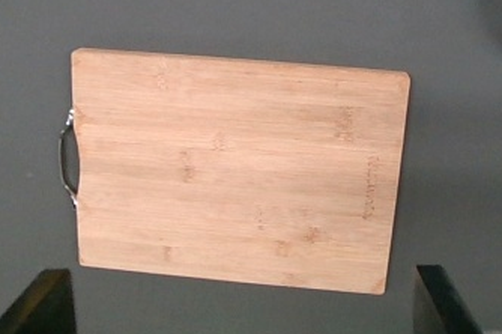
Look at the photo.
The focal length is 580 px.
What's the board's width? Approximately 13 inches
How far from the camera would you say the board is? Approximately 23 inches
